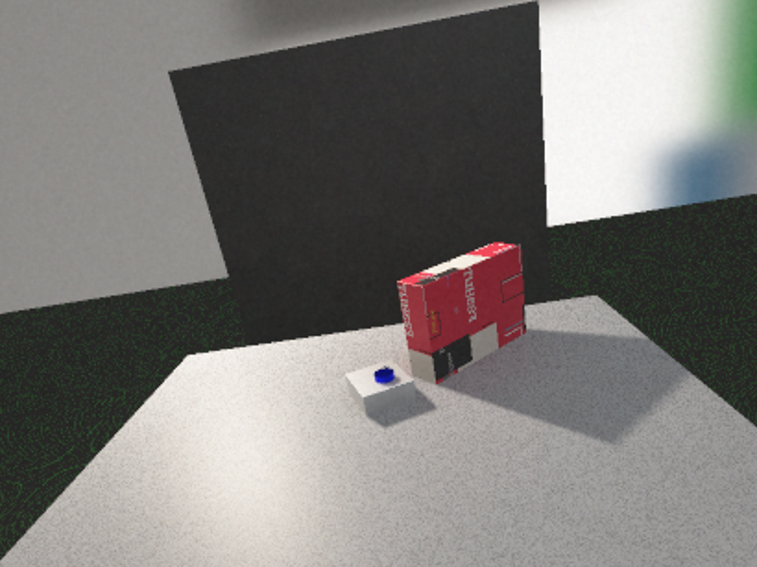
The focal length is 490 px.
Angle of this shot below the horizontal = 16 deg
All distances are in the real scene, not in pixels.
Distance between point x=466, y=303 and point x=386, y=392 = 0.143m
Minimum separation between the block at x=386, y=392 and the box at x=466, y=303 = 0.019m
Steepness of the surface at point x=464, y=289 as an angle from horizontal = 90 deg
